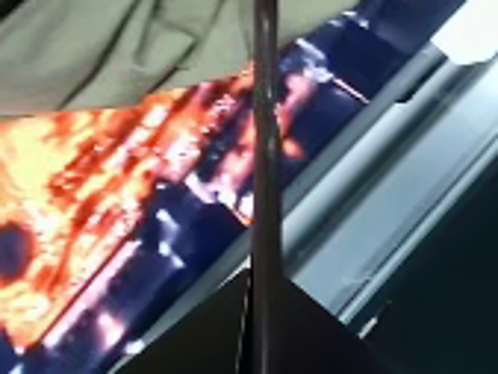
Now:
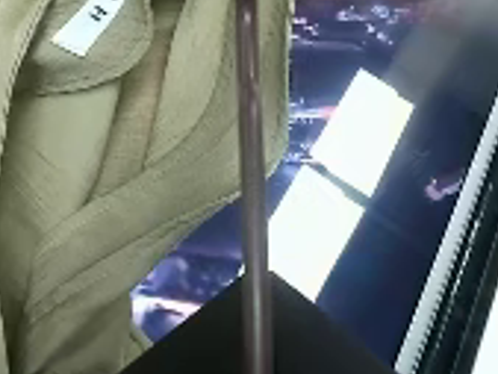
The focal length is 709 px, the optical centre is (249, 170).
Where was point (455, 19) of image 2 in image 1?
out of view
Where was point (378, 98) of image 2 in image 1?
out of view
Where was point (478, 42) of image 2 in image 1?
out of view
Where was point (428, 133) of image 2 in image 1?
out of view
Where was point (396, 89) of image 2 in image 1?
out of view
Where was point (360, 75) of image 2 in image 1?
out of view
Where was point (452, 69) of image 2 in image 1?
out of view
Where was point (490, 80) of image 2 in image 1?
out of view
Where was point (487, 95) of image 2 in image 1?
out of view
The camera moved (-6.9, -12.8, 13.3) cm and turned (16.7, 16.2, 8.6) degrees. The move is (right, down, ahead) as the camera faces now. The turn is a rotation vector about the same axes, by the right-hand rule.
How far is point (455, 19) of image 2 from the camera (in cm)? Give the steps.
Match in image 1: out of view, so can't triangulate
Depth ≈ 54.7 cm
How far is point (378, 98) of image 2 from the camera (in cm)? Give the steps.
Match in image 1: out of view, so can't triangulate
Depth ≈ 47.6 cm
